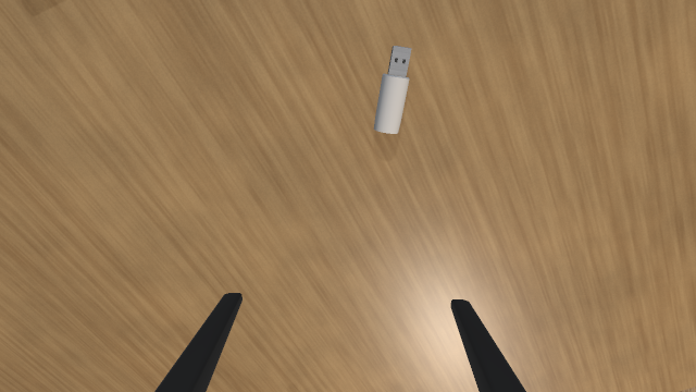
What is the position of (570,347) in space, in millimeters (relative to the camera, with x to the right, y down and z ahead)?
(153, 104, 221)

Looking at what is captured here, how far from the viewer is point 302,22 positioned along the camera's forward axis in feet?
0.477

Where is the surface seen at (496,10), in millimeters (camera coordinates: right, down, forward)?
(66, -83, 143)

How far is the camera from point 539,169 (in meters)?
0.172

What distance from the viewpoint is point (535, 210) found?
18.1 cm

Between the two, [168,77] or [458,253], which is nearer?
[168,77]

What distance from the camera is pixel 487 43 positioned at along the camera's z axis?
148 mm

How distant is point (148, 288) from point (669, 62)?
306mm

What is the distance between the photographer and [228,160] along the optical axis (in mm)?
170

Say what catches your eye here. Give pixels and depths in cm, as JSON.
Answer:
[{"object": "plug", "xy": [393, 92], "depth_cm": 14.5}]

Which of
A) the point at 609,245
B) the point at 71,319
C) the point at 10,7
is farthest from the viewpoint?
the point at 71,319

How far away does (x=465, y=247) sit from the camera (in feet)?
0.625

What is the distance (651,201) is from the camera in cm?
17.9

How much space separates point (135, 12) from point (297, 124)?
8.5cm

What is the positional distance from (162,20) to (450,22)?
0.426 feet

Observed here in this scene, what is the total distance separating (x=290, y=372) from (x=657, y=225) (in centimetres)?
24.9

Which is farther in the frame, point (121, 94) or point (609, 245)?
point (609, 245)

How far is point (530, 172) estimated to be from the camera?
17.3 cm
